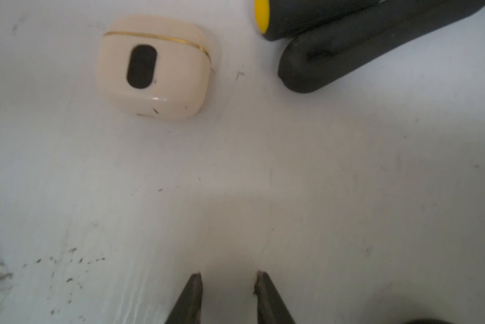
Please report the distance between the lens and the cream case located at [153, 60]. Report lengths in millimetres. ~88 mm
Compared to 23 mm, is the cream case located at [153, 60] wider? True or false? true
